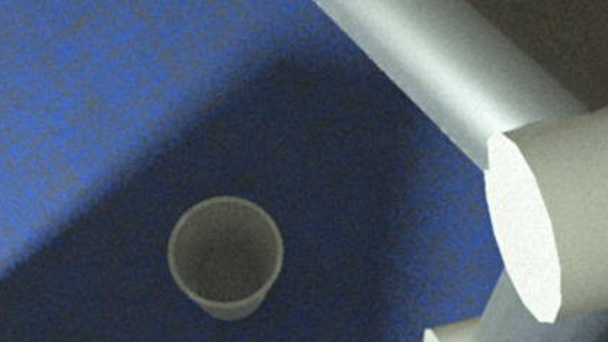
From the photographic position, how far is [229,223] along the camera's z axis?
0.664m

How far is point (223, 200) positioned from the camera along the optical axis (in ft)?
2.094

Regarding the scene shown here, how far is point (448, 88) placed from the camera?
1.192ft

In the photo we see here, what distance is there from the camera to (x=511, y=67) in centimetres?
35.3

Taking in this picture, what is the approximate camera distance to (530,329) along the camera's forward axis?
1.336ft

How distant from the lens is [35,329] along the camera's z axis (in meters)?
0.686

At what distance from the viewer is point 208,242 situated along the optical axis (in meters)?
0.680
